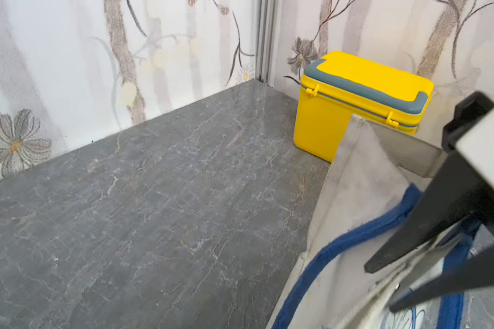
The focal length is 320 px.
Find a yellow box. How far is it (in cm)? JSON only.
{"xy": [346, 84], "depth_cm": 50.9}
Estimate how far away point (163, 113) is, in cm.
65.7
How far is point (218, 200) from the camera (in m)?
0.485
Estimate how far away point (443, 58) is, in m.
0.617
